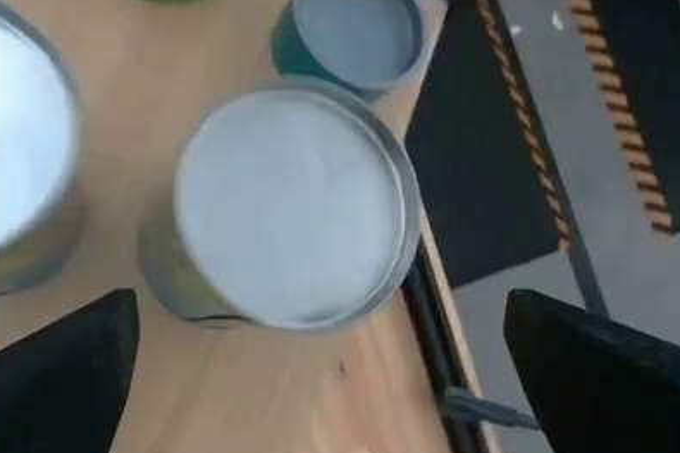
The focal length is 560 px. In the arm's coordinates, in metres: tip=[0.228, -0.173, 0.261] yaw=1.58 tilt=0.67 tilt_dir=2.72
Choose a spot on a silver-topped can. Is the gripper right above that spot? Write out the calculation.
Silver-topped can: at (291, 212)
Spot straight below the gripper: (281, 319)
Offset right in the picture ≈ 0.002 m
Offset up in the picture ≈ 0.027 m
Picture right, in the arm's axes = (cos(yaw), sin(yaw)) = (cos(1.58), sin(1.58)) = (-0.009, 1.000)
Picture up, in the arm's axes = (-sin(yaw), cos(yaw)) = (-1.000, -0.009)
Move = offset right × picture right + offset up × picture up = 0.002 × (-0.009, 1.000) + 0.027 × (-1.000, -0.009) = (-0.027, 0.002) m
Target = tip + move = (0.228, -0.173) + (-0.027, 0.002) = (0.201, -0.171) m
Distance to move = √((-0.027)² + 0.002²) = 0.027 m
Lined up (within 0.02 m)? 0.027 ≥ 0.02, so no
